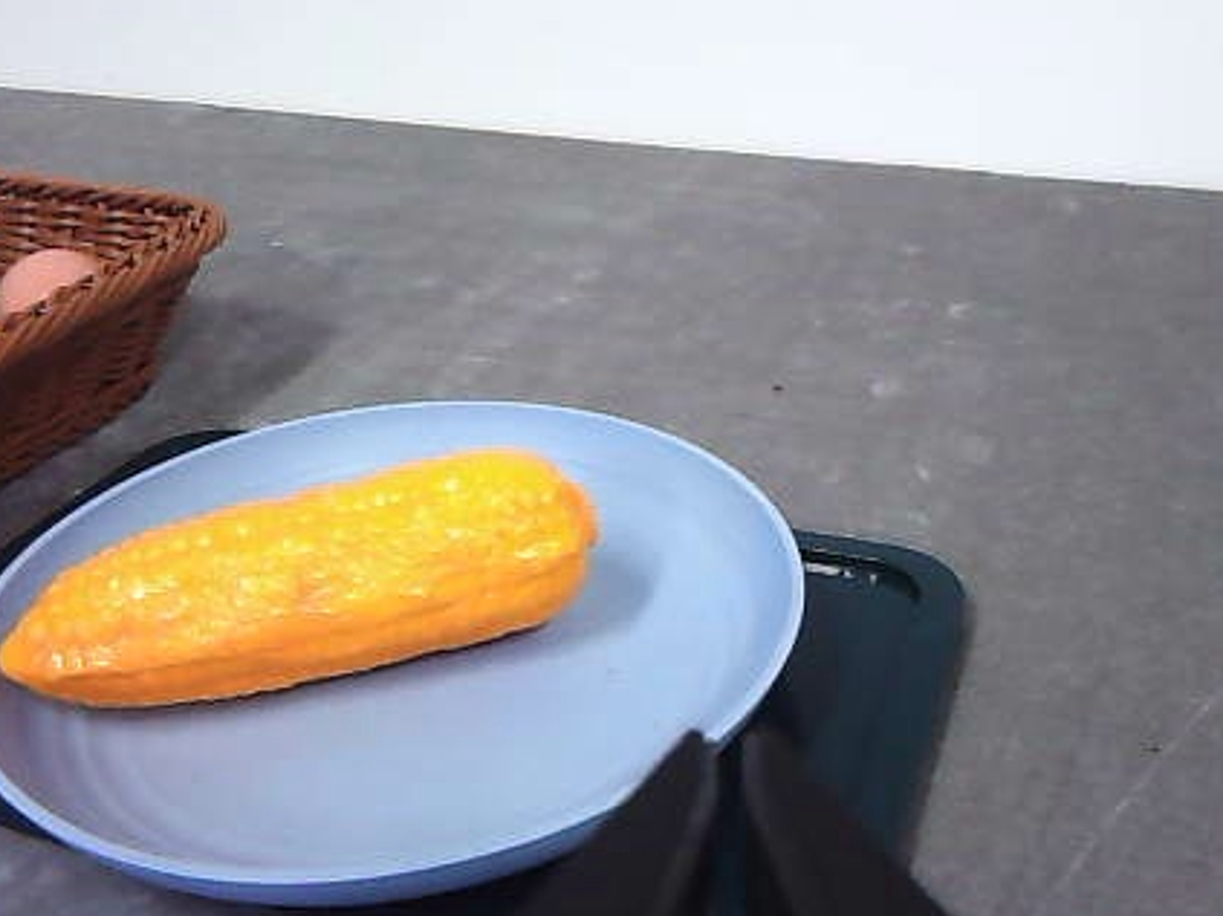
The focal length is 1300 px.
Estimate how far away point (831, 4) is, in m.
0.67
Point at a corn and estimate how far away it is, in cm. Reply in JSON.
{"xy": [420, 559], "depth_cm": 30.8}
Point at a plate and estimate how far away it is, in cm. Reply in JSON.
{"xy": [452, 770], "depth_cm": 29.9}
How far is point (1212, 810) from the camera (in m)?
0.30
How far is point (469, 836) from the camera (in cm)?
28.0
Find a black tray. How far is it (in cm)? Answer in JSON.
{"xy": [857, 697], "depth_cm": 32.7}
